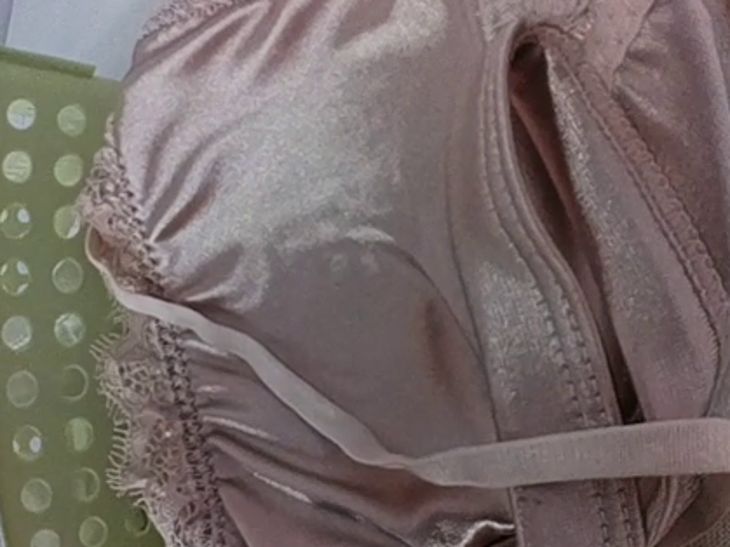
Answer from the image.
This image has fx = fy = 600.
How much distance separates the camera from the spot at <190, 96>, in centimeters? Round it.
12
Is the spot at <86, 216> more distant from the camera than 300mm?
no
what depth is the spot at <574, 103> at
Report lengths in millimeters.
78
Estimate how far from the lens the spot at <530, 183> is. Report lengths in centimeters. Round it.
8
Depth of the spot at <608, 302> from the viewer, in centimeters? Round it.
8
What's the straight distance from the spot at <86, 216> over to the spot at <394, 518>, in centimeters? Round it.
10
